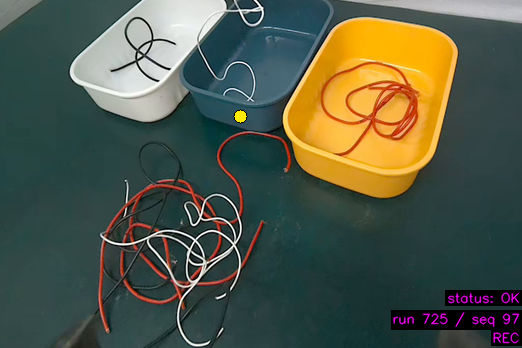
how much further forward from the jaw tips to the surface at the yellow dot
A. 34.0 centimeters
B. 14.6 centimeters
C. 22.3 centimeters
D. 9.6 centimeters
A
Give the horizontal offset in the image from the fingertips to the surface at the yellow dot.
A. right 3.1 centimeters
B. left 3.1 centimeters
B
